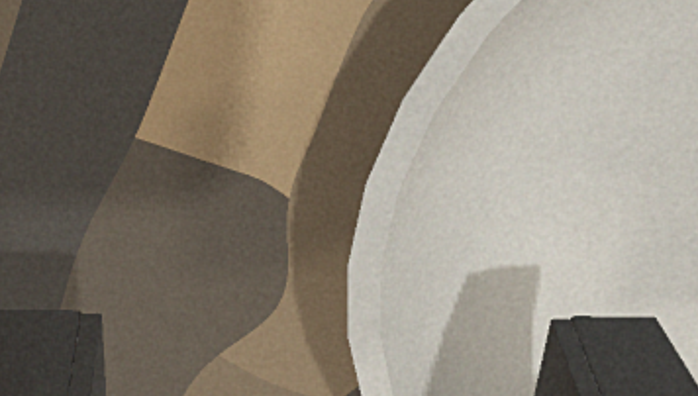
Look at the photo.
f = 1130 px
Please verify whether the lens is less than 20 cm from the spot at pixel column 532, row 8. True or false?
true
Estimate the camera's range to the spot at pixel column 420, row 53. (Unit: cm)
roughly 11.3 cm
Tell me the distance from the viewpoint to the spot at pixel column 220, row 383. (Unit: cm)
roughly 13.5 cm
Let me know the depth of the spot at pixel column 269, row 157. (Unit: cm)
roughly 11.8 cm
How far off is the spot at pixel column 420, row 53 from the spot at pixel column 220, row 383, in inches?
roughly 1.9 in
